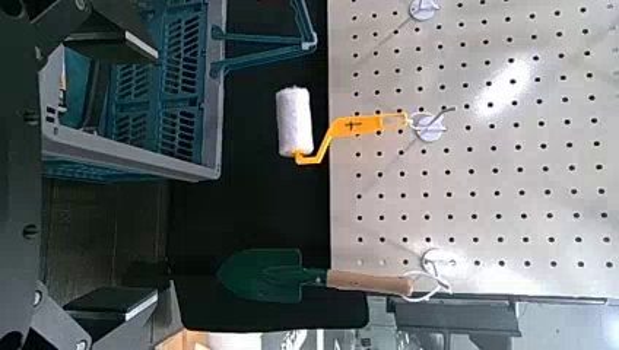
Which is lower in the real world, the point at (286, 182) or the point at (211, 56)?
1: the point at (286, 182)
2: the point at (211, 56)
1

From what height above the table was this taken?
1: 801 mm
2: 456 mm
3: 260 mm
2

